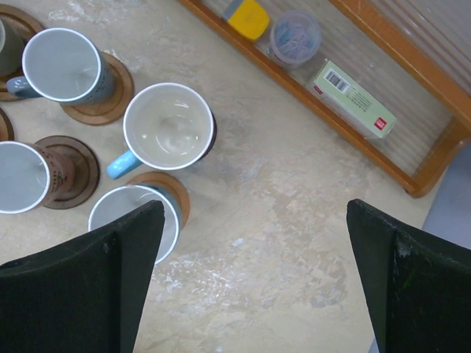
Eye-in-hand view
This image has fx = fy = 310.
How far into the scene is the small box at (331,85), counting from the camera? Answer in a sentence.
The estimated depth of the small box at (331,85) from the camera is 37.1 cm.
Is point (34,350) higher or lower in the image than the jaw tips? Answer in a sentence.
In the image, point (34,350) appears lower than the jaw tips.
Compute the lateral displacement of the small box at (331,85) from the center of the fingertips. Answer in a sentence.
Seen from the wrist camera, the small box at (331,85) is offset from the fingertips by 9.1 cm right.
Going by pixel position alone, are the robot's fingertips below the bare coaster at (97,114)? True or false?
True.
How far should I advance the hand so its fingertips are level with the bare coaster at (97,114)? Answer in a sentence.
In the pointing direction, the distance still to close between the jaws and the bare coaster at (97,114) is 20.9 cm.
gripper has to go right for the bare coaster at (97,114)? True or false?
False
